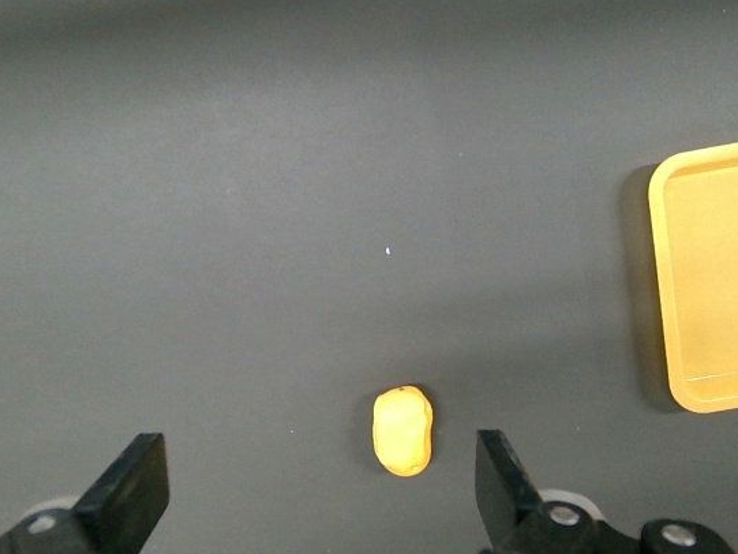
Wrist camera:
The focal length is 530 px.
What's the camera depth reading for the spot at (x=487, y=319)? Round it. Roughly 56 centimetres
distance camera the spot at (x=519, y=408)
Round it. Roughly 57 centimetres
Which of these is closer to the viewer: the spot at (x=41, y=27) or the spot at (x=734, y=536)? The spot at (x=41, y=27)
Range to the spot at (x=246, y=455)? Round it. Roughly 58 centimetres
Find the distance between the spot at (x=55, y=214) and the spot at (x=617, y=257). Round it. Roughly 59 centimetres
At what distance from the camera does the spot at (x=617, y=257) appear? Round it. Roughly 55 centimetres
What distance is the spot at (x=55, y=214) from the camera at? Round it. Roughly 54 centimetres
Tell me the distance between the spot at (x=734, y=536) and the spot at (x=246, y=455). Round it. Roughly 54 centimetres
